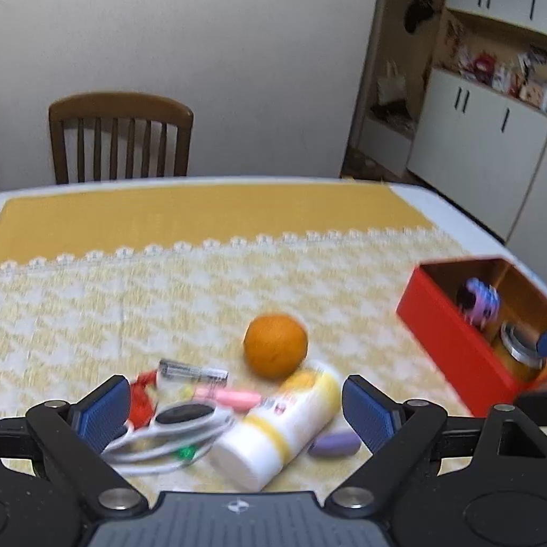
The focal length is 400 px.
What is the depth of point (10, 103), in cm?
96.6
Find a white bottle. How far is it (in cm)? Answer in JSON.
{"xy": [254, 451], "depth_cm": 23.3}
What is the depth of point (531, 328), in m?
0.412
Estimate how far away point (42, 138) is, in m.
1.077
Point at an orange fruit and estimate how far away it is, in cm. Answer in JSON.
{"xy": [274, 341], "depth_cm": 31.2}
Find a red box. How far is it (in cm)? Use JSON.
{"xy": [460, 350], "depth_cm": 33.2}
